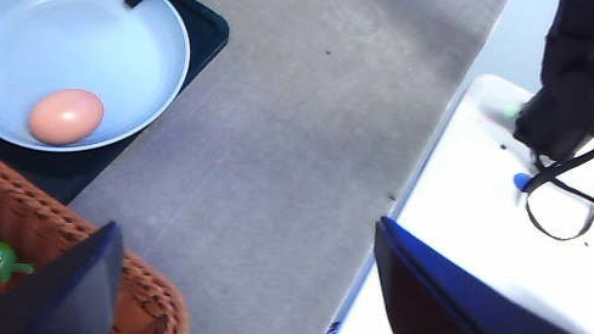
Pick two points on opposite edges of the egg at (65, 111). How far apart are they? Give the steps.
Real size ≈ 4.6 cm
Edges: (65, 89), (65, 143)
Size in the image = 143 - 89 = 54 px
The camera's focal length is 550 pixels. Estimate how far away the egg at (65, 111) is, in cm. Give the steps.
Depth = focal length · real size / size in the image = 550 · 4.6 / 54 = 46.9 cm
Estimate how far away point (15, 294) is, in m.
0.091
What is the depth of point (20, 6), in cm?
53.9
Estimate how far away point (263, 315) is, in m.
0.420
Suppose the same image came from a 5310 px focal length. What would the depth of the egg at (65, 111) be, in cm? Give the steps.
Depth = focal length · real size / size in the image = 5310 · 4.6 / 54 = 452.3 cm
